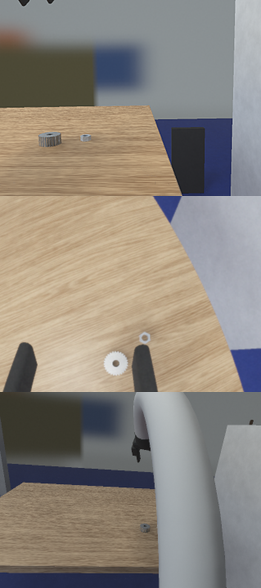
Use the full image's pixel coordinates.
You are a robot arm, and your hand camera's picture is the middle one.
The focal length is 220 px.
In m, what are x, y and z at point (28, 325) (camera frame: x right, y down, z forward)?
(-0.202, 0.060, 0.403)

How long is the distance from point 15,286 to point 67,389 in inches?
9.35

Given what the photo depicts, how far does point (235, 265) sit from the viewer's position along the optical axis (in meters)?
0.832

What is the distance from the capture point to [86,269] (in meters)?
0.443

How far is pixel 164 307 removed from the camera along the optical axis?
0.435 meters

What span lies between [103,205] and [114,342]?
30.8 cm

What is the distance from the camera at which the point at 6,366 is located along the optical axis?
14.87 inches

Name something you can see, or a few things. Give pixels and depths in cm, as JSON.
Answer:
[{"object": "nut", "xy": [148, 336], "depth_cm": 40.8}, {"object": "gear", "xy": [119, 366], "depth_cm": 38.0}]

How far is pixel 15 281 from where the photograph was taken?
425 mm

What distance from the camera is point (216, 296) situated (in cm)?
106.1

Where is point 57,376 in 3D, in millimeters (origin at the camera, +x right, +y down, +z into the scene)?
(-137, 155, 384)

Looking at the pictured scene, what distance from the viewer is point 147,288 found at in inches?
17.41

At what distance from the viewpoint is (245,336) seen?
35.99 inches
